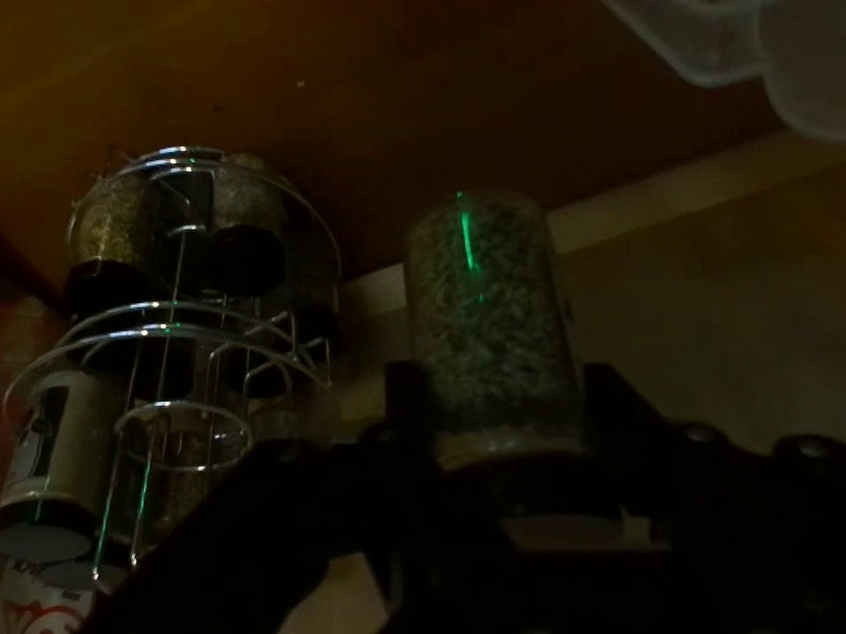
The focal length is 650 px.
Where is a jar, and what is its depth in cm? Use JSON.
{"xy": [489, 315], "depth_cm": 15.6}
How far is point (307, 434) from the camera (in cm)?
39.8
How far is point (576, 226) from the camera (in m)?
0.465
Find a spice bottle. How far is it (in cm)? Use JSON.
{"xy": [54, 494], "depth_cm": 30.2}
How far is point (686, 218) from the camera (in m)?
0.439
